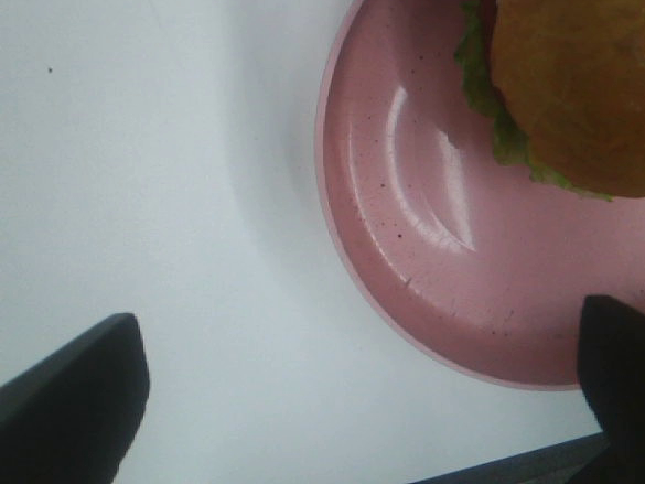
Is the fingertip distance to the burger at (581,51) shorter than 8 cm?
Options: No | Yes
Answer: No
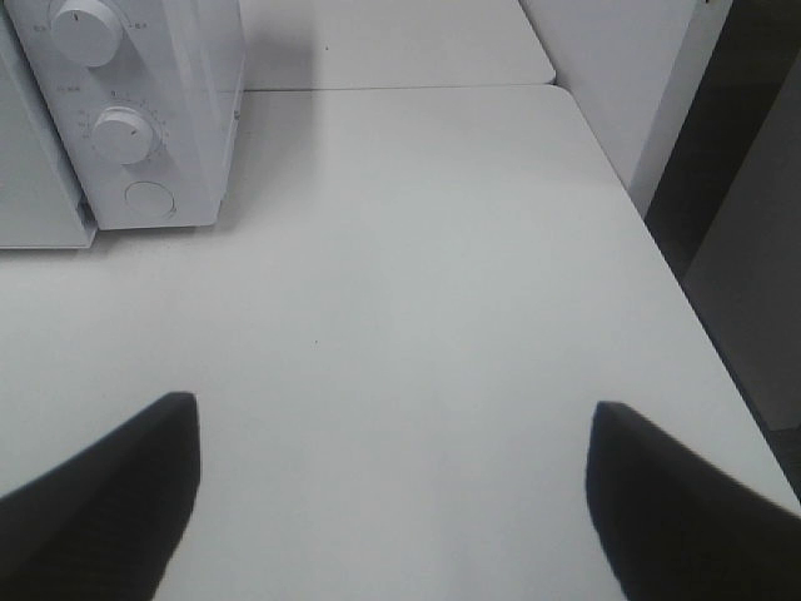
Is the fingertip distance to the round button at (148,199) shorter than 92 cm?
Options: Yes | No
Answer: Yes
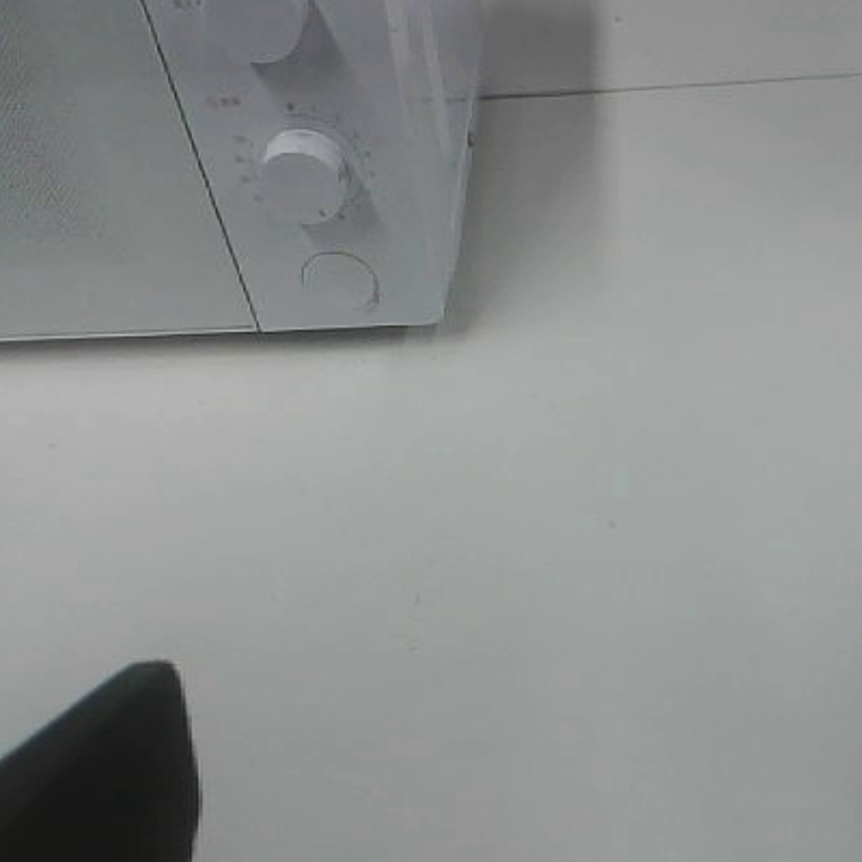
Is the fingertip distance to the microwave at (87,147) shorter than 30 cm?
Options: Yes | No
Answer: No
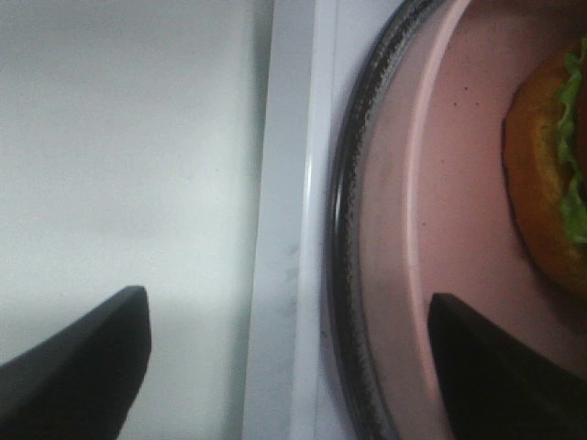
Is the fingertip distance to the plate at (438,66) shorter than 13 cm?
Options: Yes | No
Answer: Yes
